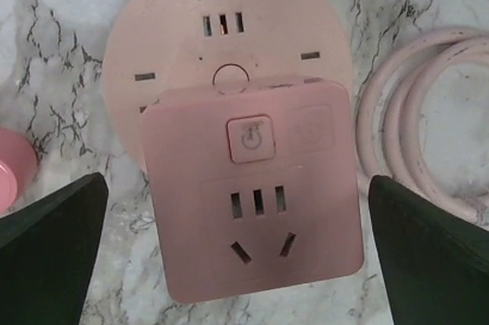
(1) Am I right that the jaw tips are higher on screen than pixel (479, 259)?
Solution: yes
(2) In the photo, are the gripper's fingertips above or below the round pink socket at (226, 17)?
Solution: below
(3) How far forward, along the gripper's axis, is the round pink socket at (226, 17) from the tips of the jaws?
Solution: 69 millimetres
